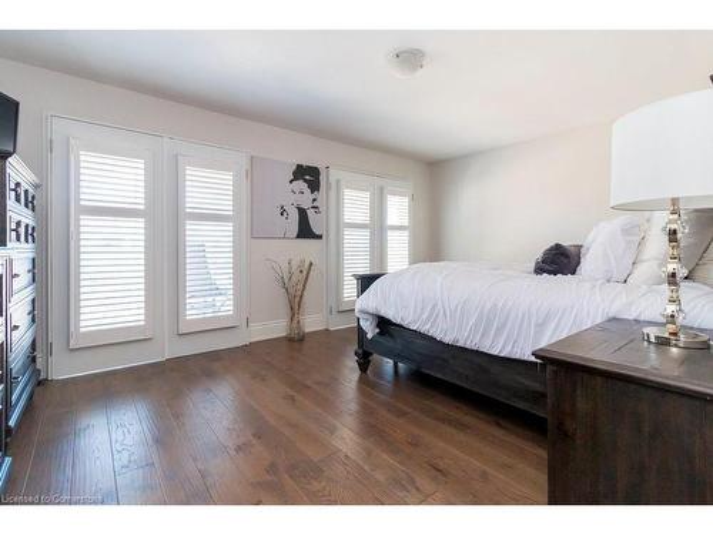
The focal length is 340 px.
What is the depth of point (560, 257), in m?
2.355
